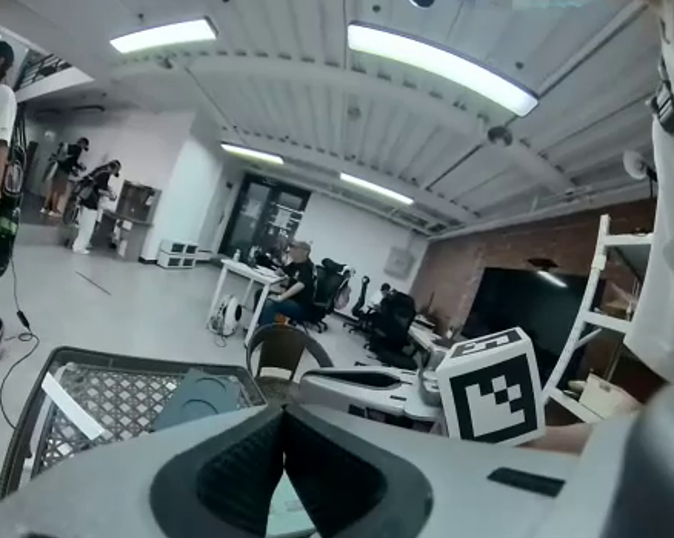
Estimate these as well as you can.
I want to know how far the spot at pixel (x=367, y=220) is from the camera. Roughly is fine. 483 centimetres
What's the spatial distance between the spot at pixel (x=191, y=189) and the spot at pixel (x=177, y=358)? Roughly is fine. 355 centimetres
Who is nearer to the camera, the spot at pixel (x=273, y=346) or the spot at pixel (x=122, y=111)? the spot at pixel (x=273, y=346)
